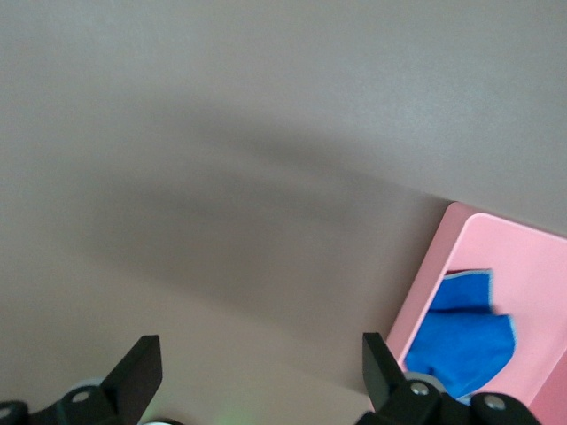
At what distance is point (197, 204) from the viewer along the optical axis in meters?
0.52

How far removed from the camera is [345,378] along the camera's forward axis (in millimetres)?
549

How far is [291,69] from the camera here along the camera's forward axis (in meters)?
0.45

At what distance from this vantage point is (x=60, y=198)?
566 mm

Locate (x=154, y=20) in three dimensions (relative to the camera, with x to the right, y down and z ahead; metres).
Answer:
(-0.179, -0.264, 0.463)

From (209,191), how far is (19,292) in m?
0.45

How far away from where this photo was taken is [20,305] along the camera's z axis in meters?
0.65

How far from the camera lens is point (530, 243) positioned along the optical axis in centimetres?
44.2

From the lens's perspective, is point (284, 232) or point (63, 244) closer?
point (284, 232)

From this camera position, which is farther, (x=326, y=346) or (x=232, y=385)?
(x=232, y=385)

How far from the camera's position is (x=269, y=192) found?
19.42 inches

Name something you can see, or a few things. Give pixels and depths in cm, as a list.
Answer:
- pink bin (532,266): 44.9 cm
- cloth (461,336): 43.8 cm

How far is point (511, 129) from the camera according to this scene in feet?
1.36

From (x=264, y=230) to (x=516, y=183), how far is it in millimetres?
338

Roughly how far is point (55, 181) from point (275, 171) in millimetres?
372

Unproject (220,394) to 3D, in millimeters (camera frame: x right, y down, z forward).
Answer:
(-117, 322, 607)

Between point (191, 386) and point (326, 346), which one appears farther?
point (191, 386)

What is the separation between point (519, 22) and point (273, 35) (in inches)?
11.29
